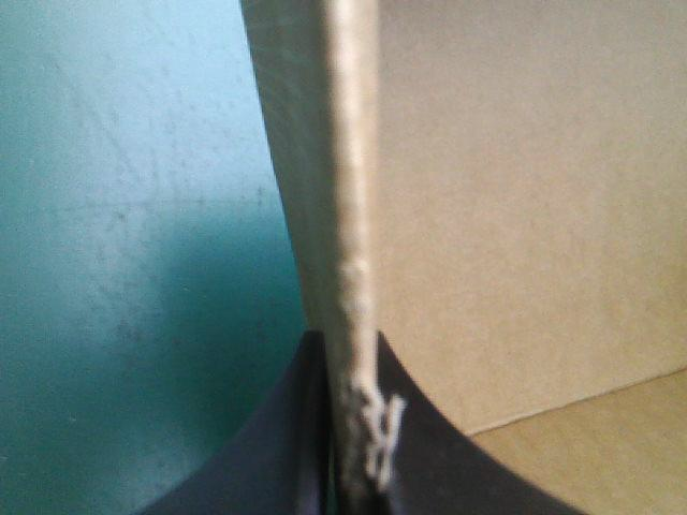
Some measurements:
How far away from the viewer does the surface at (55,276) sit? Roughly is fine. Don't use digits.
Twenty-five centimetres.
At what distance from the camera does the surface at (231,82) appear? Roughly is fine. Don't use digits.
Thirty-one centimetres.
I'd like to know the distance between the surface at (231,82) and the surface at (480,200). Roughly is fine. Don't use digits.
Eighteen centimetres.
